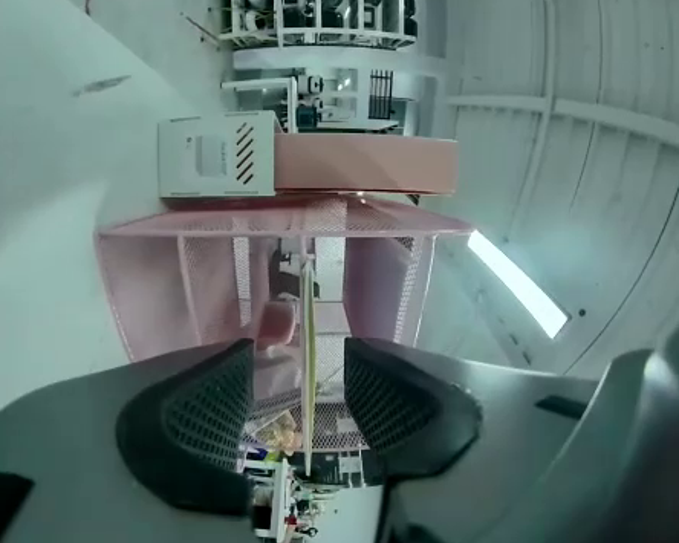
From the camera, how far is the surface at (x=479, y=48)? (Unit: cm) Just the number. 174.2
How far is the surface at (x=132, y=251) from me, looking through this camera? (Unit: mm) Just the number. 156
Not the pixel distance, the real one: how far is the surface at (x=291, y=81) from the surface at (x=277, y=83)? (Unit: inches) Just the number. 6.6
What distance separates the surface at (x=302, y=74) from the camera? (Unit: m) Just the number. 4.961
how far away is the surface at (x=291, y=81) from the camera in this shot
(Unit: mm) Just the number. 1700
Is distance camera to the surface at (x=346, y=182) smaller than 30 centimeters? yes
